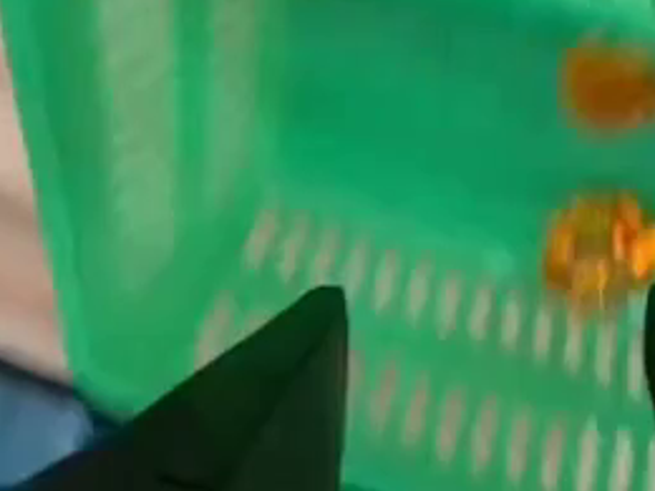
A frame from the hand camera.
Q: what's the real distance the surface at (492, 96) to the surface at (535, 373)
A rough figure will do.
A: Roughly 6 centimeters in a straight line.
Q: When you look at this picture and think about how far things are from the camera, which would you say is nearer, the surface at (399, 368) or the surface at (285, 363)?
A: The surface at (285, 363) is the nearer one.
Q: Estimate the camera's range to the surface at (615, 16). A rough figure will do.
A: Roughly 7 centimeters from the viewpoint.
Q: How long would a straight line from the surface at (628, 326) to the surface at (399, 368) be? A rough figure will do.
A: Straight line: 5 centimeters.
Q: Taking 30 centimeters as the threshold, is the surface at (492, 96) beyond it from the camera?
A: Nope
